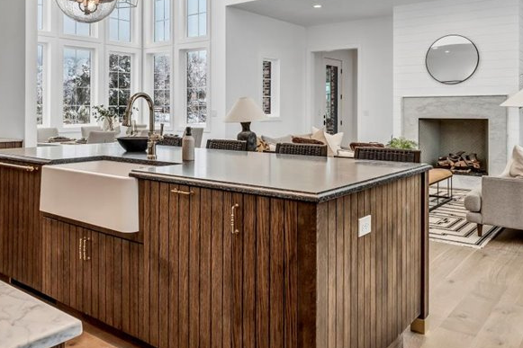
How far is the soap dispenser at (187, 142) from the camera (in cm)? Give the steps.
Opposite edges: (187, 126), (188, 162)
Real span ≈ 20.1 cm
Apparent span = √((188 - 187)² + (162 - 126)²) = 36 px
Focal length ≈ 490 px
Distance = focal length × real span / apparent span = 490 × 20.1 / 36 = 273.6 cm
